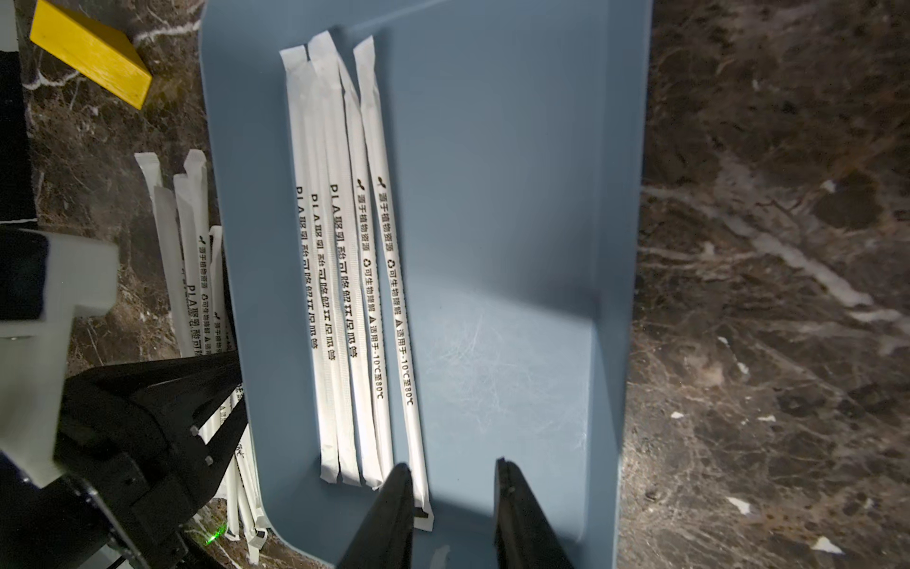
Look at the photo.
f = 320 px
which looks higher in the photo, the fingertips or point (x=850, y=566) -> the fingertips
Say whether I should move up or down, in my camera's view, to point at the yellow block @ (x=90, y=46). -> up
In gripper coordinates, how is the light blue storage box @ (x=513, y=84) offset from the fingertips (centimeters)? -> right 2.6 cm, up 10.1 cm, forward 9.7 cm
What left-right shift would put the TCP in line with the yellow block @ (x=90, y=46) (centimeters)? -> left 24.3 cm
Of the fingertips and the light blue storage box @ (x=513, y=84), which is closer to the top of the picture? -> the light blue storage box @ (x=513, y=84)
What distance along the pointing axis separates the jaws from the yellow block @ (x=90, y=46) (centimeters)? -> approximately 19.5 cm
